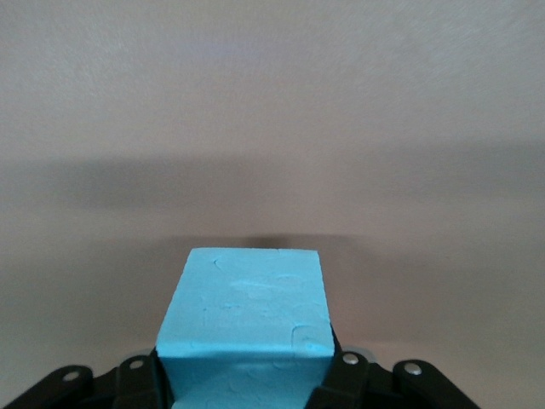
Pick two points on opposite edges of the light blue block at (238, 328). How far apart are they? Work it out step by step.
Real size ≈ 6.2 cm
Opposite edges: (161, 328), (330, 328)
Size in pixels = 330 − 161 = 169 px
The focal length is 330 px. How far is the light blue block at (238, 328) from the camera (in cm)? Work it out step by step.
Distance = focal length × real size / size in pixels = 330 × 6.2 / 169 = 12.1 cm
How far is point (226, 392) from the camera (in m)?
0.120
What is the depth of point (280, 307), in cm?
13.1
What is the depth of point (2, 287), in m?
0.224
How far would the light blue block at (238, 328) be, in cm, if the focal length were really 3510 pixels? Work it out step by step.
Distance = focal length × real size / size in pixels = 3510 × 6.2 / 169 = 128.8 cm
